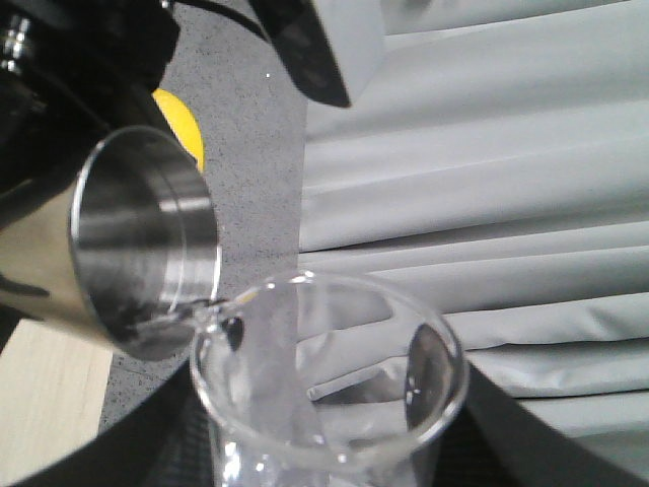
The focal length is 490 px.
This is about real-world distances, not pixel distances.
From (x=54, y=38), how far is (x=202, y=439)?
0.298ft

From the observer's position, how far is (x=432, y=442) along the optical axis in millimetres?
82

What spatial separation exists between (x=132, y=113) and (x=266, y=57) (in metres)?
0.54

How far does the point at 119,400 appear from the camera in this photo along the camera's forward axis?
1.086 feet

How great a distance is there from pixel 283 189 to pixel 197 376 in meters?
0.57

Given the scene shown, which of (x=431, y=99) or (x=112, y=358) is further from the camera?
(x=431, y=99)

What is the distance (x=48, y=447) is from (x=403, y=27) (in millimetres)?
731

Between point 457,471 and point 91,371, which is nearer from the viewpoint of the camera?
point 457,471

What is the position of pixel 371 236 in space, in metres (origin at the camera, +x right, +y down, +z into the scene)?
(0.058, 0.006, 0.663)

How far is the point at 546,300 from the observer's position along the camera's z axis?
563 millimetres

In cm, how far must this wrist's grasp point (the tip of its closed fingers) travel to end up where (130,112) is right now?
8.5

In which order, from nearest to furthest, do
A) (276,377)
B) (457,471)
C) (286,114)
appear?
(457,471), (276,377), (286,114)

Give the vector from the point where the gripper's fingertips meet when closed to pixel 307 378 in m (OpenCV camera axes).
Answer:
(-0.006, 0.005, 0.008)

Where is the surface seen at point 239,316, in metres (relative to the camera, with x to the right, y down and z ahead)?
(-0.019, 0.017, 0.104)

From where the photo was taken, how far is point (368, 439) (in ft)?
0.38

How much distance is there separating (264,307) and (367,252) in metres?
0.56

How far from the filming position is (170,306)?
118 millimetres

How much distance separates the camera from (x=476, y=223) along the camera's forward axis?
63.1 centimetres

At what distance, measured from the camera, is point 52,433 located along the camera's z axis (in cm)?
25.8

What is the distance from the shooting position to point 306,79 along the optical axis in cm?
14.1

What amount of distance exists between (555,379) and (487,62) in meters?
0.43

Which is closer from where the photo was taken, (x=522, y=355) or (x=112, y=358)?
(x=112, y=358)

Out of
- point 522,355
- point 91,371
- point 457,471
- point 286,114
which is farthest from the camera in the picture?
point 286,114

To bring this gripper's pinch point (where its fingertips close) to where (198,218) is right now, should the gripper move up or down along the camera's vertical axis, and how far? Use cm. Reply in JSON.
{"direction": "up", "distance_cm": 3.5}

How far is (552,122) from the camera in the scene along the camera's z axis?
2.258 feet

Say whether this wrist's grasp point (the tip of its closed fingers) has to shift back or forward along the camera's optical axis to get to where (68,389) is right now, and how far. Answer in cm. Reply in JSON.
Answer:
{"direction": "forward", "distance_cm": 15.4}

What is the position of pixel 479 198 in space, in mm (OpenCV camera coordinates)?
(189, -43, 624)
